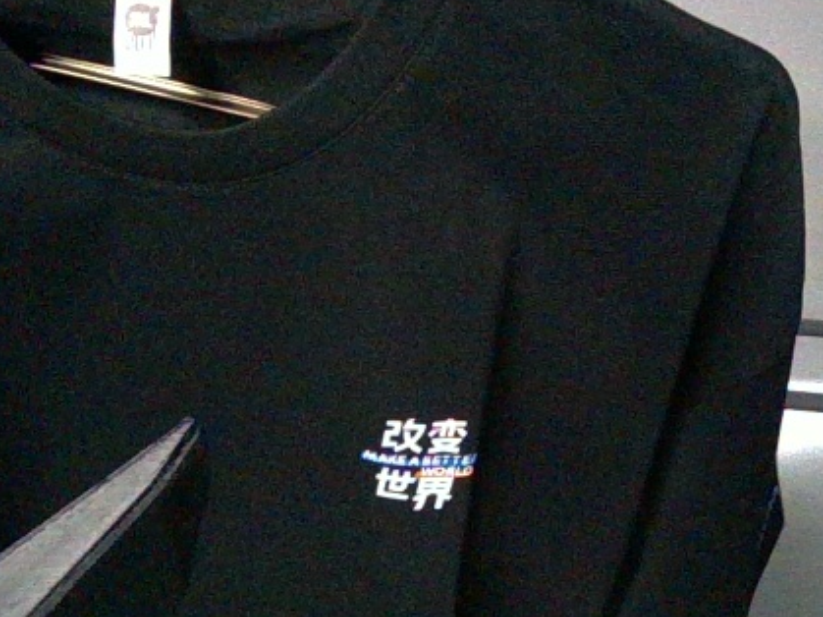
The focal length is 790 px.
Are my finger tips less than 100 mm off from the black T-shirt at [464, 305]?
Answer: nope
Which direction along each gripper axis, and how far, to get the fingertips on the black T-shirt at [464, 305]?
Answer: left 3 mm, down 65 mm, forward 157 mm
